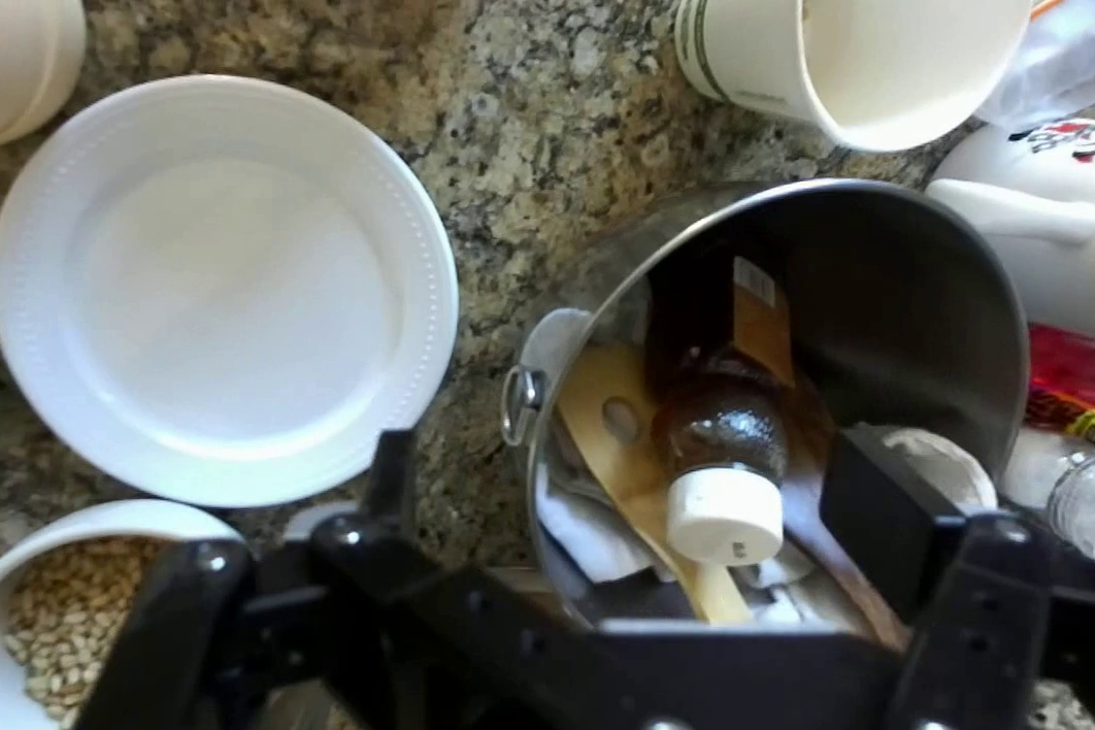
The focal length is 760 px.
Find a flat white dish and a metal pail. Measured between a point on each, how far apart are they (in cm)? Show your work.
Flat white dish: at (233, 299), depth ≈ 33.0 cm
Metal pail: at (924, 268), depth ≈ 28.0 cm
Difference in the image plane ≈ 27.2 cm
Depth difference = 33.0 - 28.0 = 5.0 cm
Straight-line distance = sqrt(difference in the image plane^2 + depth difference^2) = sqrt(27.2^2 + 5.0^2) = 27.7 cm
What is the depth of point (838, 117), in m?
0.295
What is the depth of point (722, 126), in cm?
35.4
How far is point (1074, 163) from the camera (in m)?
0.323
